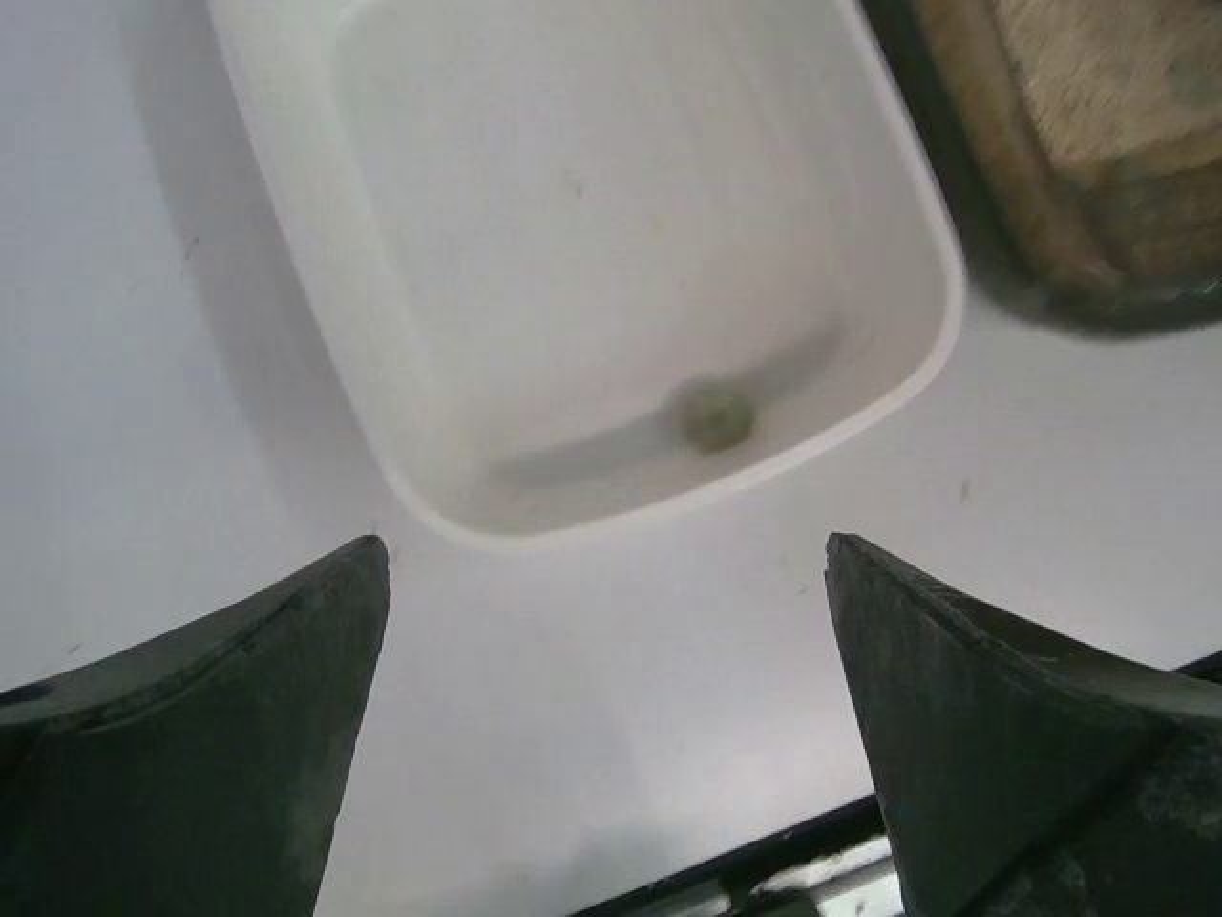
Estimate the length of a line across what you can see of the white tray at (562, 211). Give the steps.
Actual size ≈ 27.6 cm
Edges: (312, 300), (901, 104)
Apparent size = √((901 - 312)² + (300 - 104)²) = 621 px
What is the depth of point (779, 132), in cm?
40.6
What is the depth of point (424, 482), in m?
0.342
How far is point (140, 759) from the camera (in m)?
0.072
